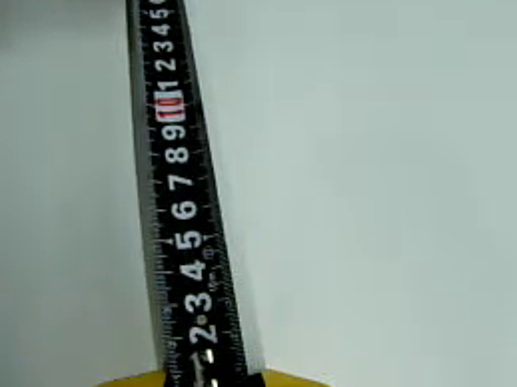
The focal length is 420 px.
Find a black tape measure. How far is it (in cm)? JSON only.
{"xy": [190, 272], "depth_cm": 11.8}
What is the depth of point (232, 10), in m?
0.179
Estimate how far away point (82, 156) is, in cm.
15.3
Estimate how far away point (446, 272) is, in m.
0.133
